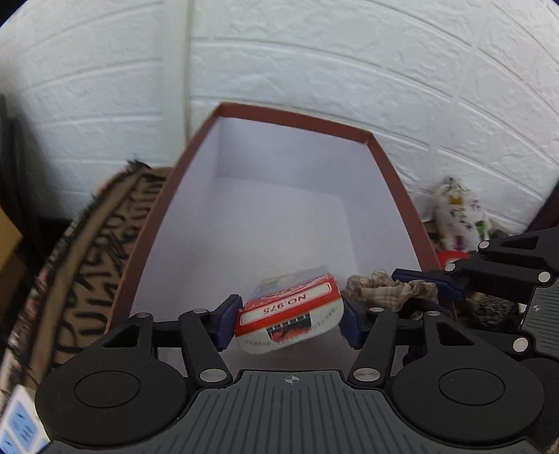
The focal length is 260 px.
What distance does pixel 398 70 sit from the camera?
0.769ft

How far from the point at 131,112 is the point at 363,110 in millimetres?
304

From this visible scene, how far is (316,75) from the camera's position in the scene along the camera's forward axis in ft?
0.823

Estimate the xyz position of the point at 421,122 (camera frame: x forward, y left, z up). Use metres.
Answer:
(0.277, -0.166, 0.145)

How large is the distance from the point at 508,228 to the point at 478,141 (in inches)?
9.26

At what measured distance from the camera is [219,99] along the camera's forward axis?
10.80 inches

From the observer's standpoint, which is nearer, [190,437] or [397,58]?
[190,437]

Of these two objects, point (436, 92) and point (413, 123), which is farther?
point (413, 123)

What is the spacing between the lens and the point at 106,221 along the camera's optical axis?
25.7 cm

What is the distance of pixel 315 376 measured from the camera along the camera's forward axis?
5.9cm

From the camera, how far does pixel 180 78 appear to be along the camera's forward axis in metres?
0.244

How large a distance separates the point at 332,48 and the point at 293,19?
0.054 metres

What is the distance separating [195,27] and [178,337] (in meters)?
0.302

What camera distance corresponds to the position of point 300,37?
8.60 inches

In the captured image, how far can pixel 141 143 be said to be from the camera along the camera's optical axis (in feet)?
1.034

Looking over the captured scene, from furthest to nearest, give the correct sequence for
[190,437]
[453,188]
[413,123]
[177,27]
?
1. [453,188]
2. [413,123]
3. [177,27]
4. [190,437]

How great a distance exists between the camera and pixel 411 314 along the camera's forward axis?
123mm

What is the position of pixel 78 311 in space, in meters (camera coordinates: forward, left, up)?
(0.180, 0.202, -0.071)

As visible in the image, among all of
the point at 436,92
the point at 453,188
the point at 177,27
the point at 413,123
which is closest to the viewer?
the point at 177,27

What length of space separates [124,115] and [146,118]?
0.040 m

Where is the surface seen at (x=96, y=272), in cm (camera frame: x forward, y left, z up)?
(21.1, 19.7, -3.6)

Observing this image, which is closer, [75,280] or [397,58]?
[75,280]

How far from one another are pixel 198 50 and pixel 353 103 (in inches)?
7.56
